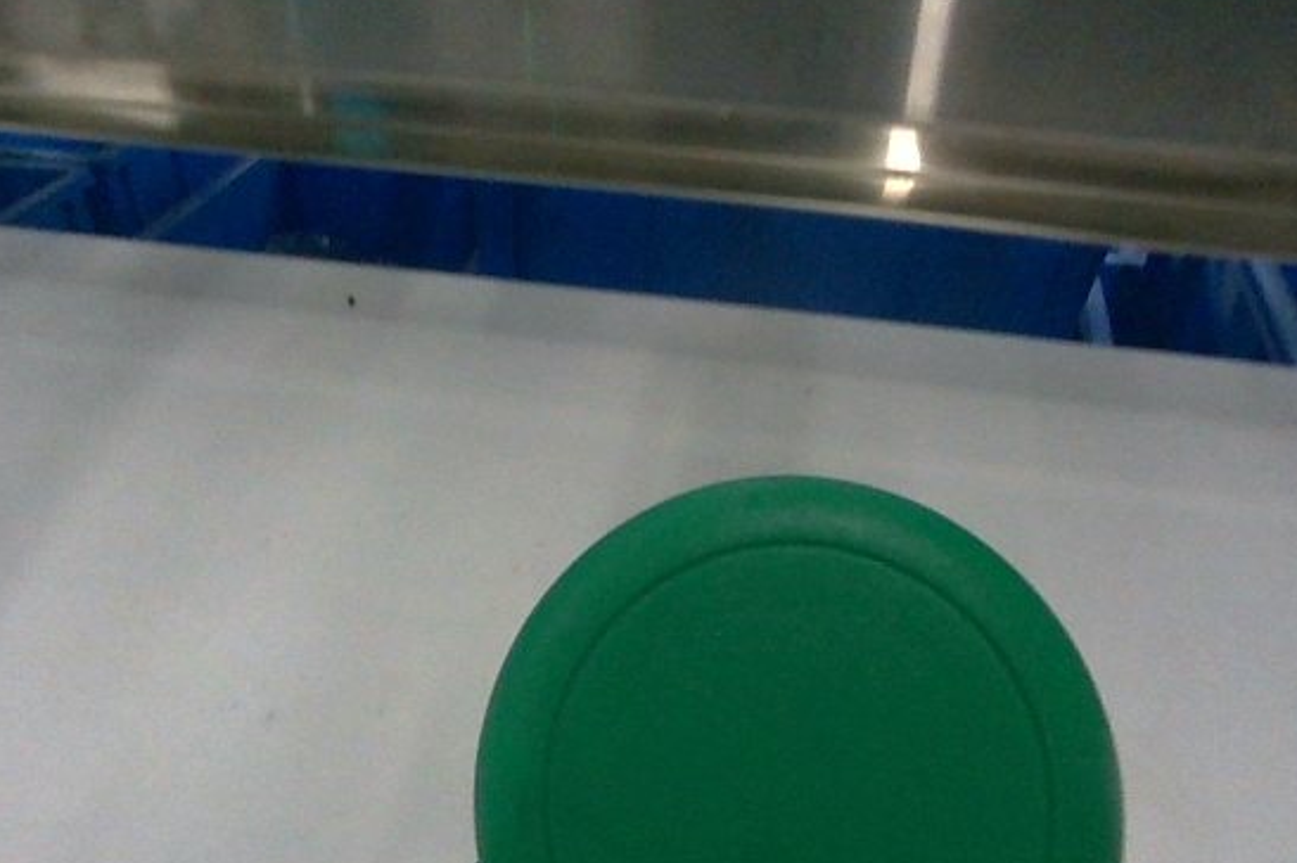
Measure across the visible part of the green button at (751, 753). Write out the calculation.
Real size ≈ 4.4 cm
Edges: (480, 753), (1115, 753)
Apparent size = 1115 - 480 = 635 px
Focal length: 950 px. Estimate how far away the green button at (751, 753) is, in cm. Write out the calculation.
Distance = focal length · real size / apparent size = 950 · 4.4 / 635 = 6.6 cm
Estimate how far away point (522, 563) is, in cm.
33.3
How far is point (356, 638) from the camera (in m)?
0.314
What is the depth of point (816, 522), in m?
0.067
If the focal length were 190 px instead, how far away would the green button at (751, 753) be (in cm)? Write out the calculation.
Distance = focal length · real size / apparent size = 190 · 4.4 / 635 = 1.3 cm
